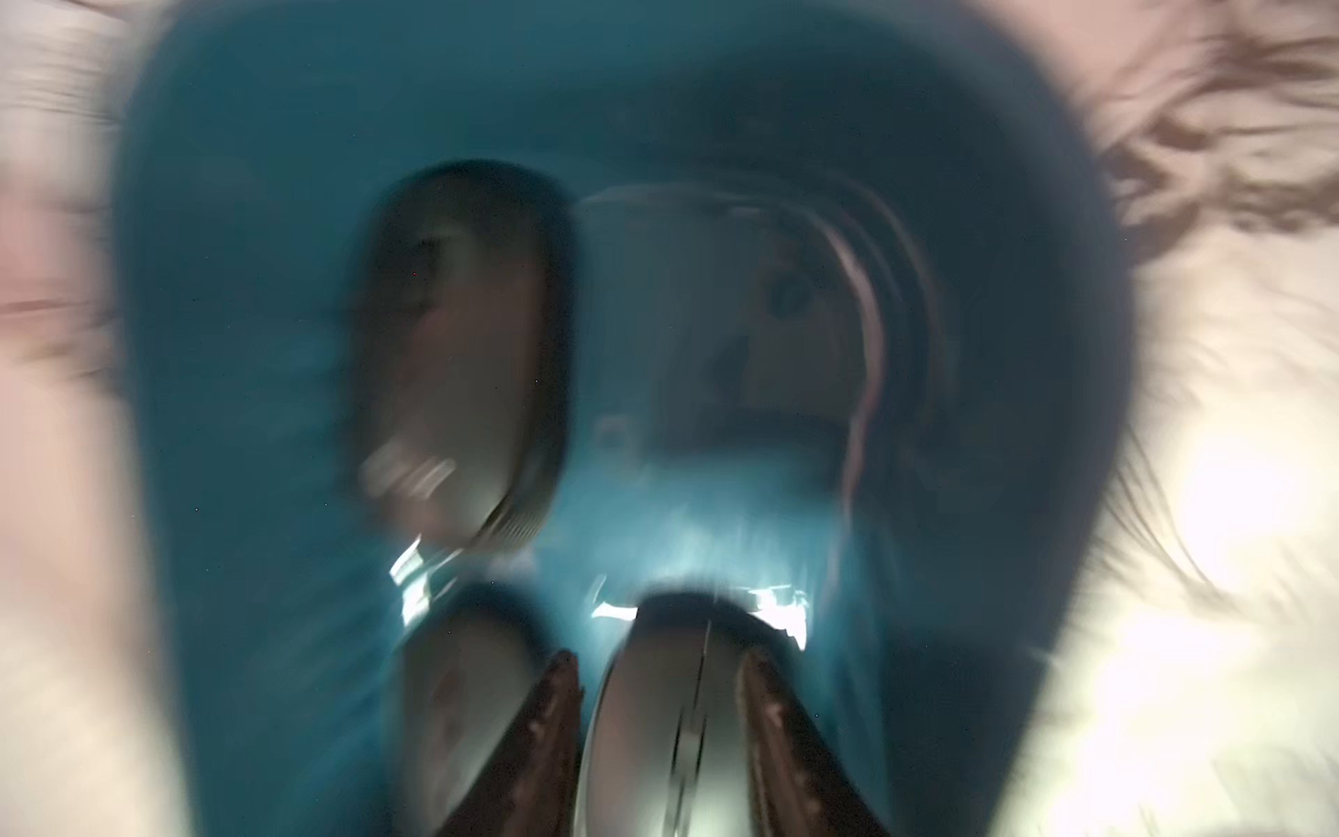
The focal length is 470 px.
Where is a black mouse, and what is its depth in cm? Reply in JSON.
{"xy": [462, 309], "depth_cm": 11.2}
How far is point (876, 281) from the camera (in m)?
0.11
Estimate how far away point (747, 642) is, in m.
0.13
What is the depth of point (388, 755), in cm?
15.6
